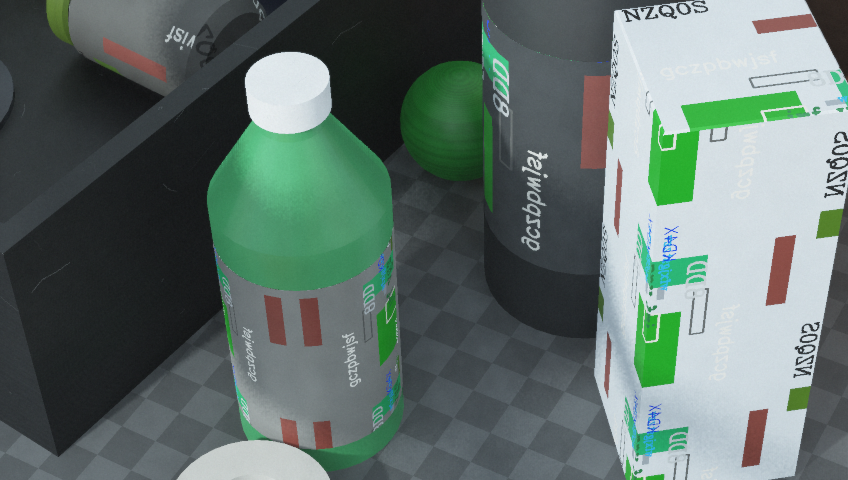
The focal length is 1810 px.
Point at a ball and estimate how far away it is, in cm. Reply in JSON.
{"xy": [446, 121], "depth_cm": 83.0}
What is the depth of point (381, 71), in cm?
84.4
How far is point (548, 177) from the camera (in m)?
0.733
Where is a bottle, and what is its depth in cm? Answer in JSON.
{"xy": [308, 271], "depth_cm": 66.4}
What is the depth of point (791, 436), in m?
0.718
